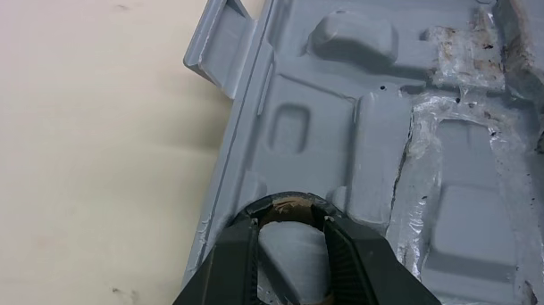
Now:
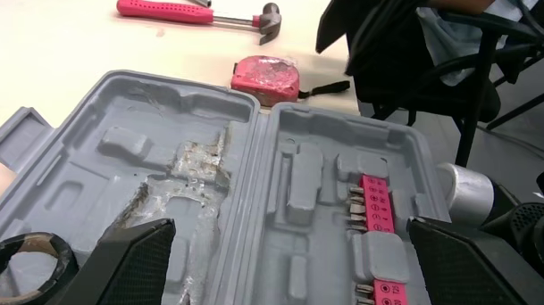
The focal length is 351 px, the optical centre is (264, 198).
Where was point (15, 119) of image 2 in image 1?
[215, 7]
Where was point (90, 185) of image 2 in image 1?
[320, 108]
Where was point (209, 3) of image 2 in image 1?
out of view
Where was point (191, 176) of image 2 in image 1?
[465, 84]
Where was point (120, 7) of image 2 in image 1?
out of view
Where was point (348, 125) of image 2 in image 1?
out of view
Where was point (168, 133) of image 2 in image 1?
[403, 15]
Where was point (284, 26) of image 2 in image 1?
out of view
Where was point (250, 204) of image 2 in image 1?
out of view
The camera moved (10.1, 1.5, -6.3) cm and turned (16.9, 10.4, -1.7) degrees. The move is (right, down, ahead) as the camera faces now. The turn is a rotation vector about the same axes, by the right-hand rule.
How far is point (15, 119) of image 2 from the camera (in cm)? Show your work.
Match in image 1: (215, 7)
Lens distortion: small
Without the rotation = (215, 7) rotated by (-16.9, -10.4, 1.7) degrees = (160, 119)
Parallax in x = 160 - 15 = 145 px
Pixels from centre = 160 - 264 = -104 px
Depth = (focal length * move right - pixels from centre * move ahead) / parallax = (351 * 10.1 - (-104) * (-6.3)) / 145 = (3545.1 - 655.2) / 145 = 2889.9 / 145 = 19.9 cm
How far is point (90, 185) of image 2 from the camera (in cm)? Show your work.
Match in image 1: (320, 108)
Lens distortion: small
Without the rotation = (320, 108) rotated by (-16.9, -10.4, 1.7) degrees = (256, 215)
Parallax in x = 256 - 90 = 166 px
Pixels from centre = 256 - 264 = -8 px
Depth = (focal length * move right - pixels from centre * move ahead) / parallax = (351 * 10.1 - (-8) * (-6.3)) / 166 = (3545.1 - 50.4) / 166 = 3494.7 / 166 = 21.1 cm
